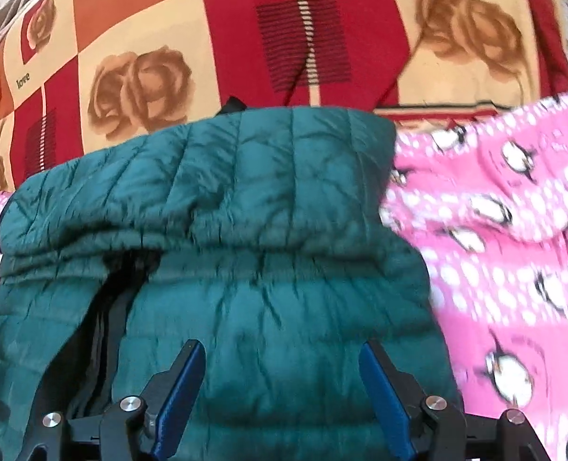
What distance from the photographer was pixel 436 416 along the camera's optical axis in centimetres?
6.0

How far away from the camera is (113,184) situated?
203 millimetres

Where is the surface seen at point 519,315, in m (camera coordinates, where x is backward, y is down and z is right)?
(-0.168, 0.059, 0.188)

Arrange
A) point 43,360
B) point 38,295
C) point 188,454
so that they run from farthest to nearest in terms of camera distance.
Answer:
point 38,295 → point 43,360 → point 188,454

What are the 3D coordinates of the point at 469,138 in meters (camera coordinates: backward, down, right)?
(-0.292, -0.122, 0.225)

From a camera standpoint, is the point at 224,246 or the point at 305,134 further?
the point at 305,134

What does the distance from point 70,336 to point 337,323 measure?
7.10 inches

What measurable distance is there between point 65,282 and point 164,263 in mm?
107

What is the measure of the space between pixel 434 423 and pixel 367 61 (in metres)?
0.39

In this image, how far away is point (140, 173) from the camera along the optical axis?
0.21 meters

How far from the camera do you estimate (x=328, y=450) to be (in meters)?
0.10

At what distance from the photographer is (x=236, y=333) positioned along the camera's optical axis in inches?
6.21

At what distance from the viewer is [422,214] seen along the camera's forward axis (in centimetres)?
25.5

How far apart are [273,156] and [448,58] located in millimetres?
309

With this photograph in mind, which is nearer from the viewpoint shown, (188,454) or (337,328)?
(188,454)

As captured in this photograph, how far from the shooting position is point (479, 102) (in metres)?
0.30

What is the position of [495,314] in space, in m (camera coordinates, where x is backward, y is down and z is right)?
(-0.173, 0.058, 0.164)

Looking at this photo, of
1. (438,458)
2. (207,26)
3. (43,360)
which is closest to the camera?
(438,458)

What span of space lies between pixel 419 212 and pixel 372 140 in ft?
0.27

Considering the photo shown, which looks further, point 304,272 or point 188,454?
point 304,272

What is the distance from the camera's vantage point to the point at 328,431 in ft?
0.36

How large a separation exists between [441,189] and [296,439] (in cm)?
27.1

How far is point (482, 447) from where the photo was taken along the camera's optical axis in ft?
0.17
